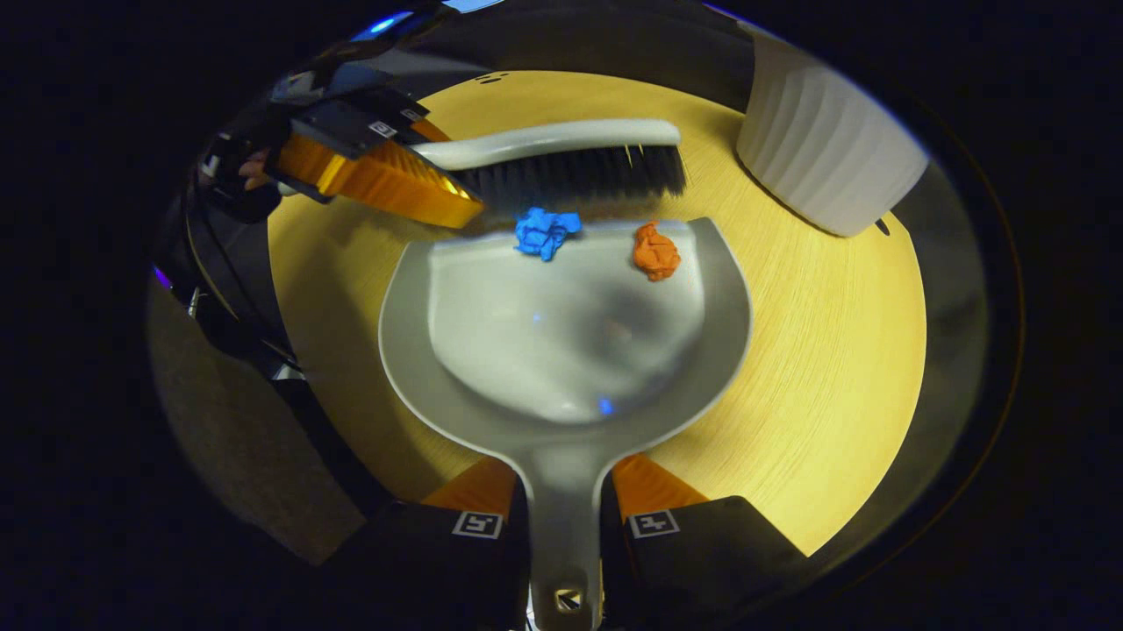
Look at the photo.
Distance of the orange scrap located at (656, 251) relative to the blue paper scrap located at (544, 232) in centimetres? No need to be exact. Use a full sentence. The distance separating the blue paper scrap located at (544, 232) and the orange scrap located at (656, 251) is roughly 7 cm.
how wide would u say the blue paper scrap located at (544, 232) is
Give it in centimetres. No need to be exact. Use a full sentence. The span of the blue paper scrap located at (544, 232) from edge to edge is 4 cm.
From this vantage point, how far off is the dustpan in centimetres? No need to be exact. Tell me briefly. From the lens, the dustpan is about 17 cm away.
